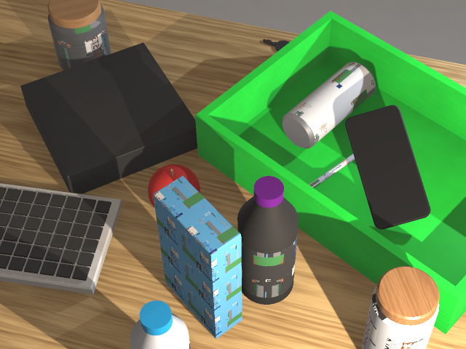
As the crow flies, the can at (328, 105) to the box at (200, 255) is 13 inches.
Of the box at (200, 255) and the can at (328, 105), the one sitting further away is the can.
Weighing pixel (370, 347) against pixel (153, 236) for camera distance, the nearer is pixel (370, 347).
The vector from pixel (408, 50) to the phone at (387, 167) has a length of 59 inches.
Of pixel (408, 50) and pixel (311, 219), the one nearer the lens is pixel (311, 219).
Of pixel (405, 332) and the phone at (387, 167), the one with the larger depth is the phone at (387, 167).
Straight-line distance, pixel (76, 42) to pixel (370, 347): 22 inches.
